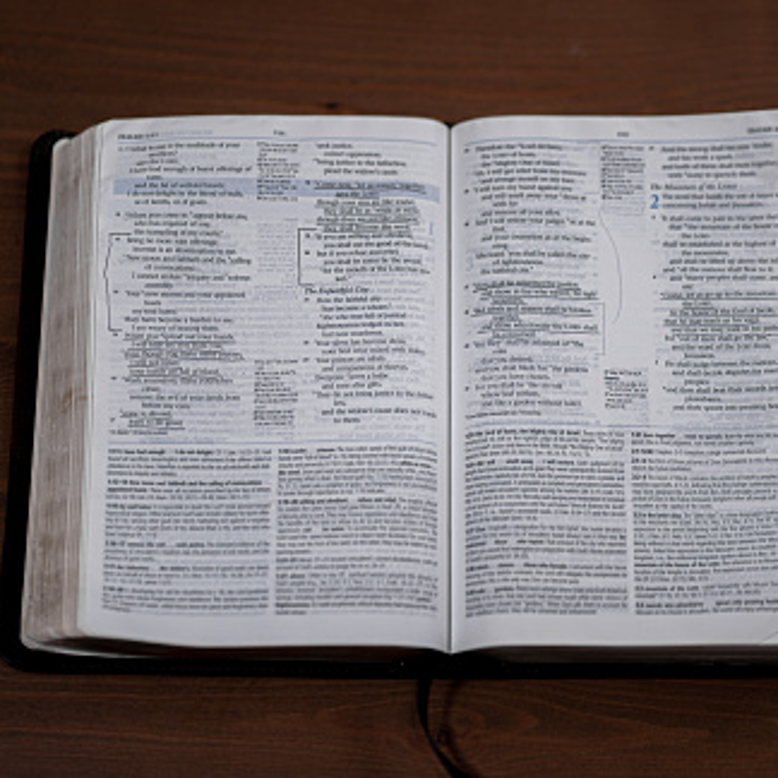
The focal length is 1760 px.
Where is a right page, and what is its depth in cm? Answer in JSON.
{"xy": [630, 385], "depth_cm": 74.3}
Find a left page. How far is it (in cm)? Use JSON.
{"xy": [267, 382], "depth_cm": 74.2}
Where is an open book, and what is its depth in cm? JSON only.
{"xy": [452, 392], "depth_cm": 74.1}
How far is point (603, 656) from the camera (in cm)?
73.3
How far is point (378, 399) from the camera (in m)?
0.735
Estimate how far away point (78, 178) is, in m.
0.760
